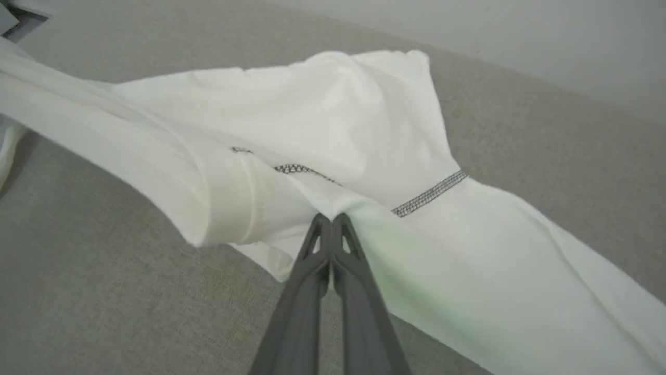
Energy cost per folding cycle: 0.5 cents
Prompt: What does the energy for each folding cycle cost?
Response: Each folding cycle costs 0.5 cents in energy.

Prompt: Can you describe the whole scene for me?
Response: A white piece of cloth, which looks like a garment, lies loosely folded across a plain gray-brown surface. My dark gripper fingers reach up from the bottom edge and meet at the cloth. A paler area runs along the top right, and a small part of something else shows in the top left corner.

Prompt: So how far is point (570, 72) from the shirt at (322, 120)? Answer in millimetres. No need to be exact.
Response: 396

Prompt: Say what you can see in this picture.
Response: A dark two-fingered gripper is at a piece of white fabric with dark stitching, which is spread over a grayish surface.

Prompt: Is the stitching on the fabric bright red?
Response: No, it's dark, close to black.

